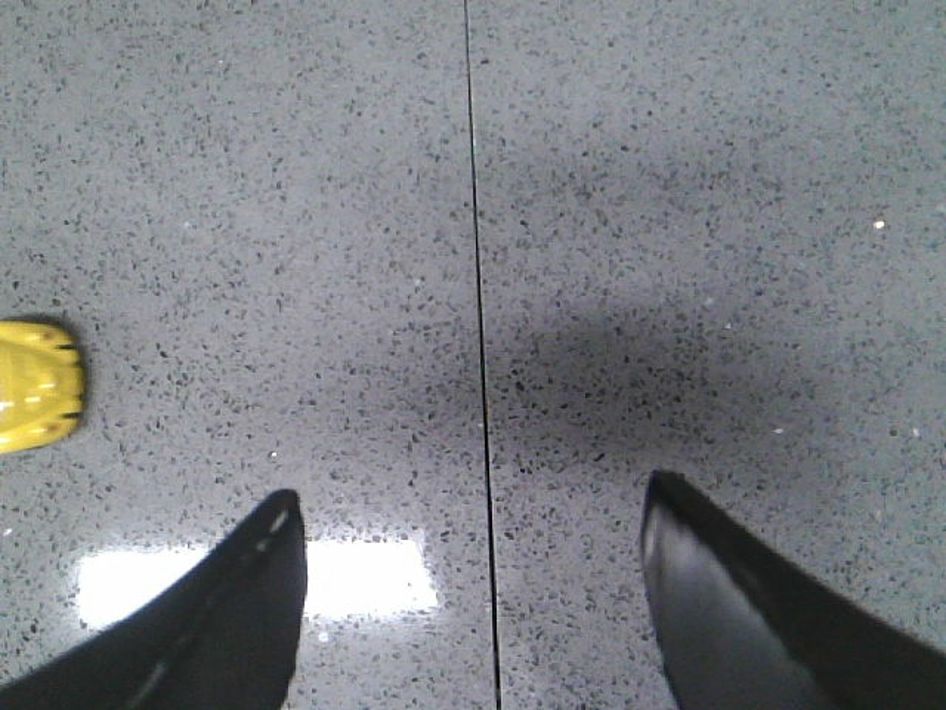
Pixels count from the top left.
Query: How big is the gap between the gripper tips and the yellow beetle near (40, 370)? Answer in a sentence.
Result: The yellow beetle near (40, 370) lies roughly 21.5 cm from the fingertips.
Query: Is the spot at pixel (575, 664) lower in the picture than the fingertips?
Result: Yes.
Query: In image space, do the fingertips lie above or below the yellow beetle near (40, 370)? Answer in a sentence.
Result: The fingertips appear below the yellow beetle near (40, 370) in the image.
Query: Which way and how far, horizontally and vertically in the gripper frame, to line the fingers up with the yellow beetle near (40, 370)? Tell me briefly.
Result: It's 15.7 cm left and 3.2 cm down.
